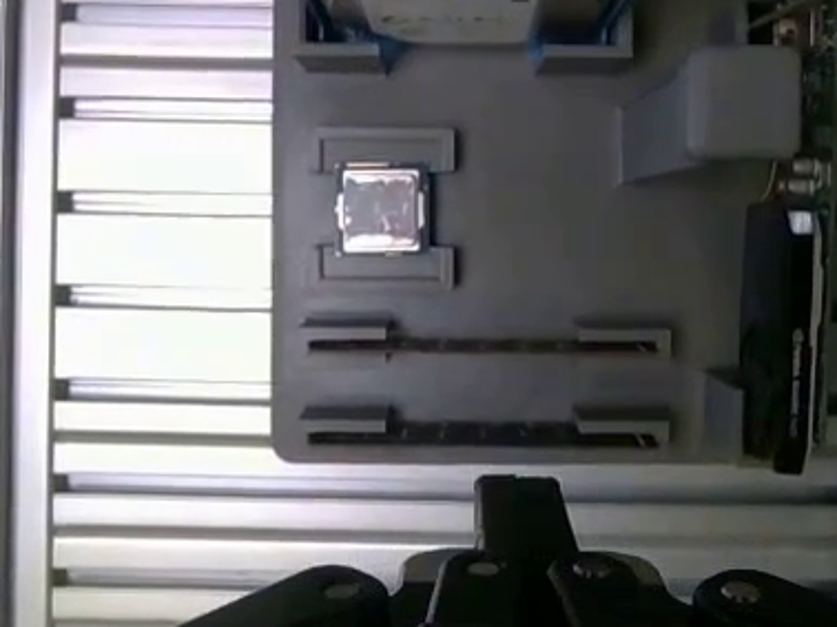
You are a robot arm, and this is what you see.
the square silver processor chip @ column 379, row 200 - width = 3.5 centimetres
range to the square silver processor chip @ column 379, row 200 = 34.7 centimetres
